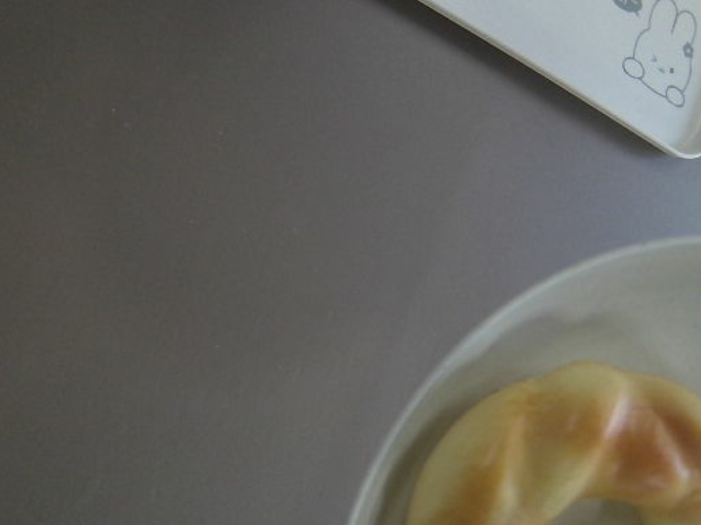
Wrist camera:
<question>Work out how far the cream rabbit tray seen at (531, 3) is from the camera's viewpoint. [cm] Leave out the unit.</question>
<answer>37.6</answer>
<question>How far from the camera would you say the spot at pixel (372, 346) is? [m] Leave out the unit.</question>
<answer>0.353</answer>
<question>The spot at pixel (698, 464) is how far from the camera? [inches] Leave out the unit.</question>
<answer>6.3</answer>
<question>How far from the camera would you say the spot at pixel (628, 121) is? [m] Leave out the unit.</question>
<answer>0.400</answer>
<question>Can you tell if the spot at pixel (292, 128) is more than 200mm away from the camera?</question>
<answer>Yep.</answer>
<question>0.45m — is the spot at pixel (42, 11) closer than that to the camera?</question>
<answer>Yep.</answer>
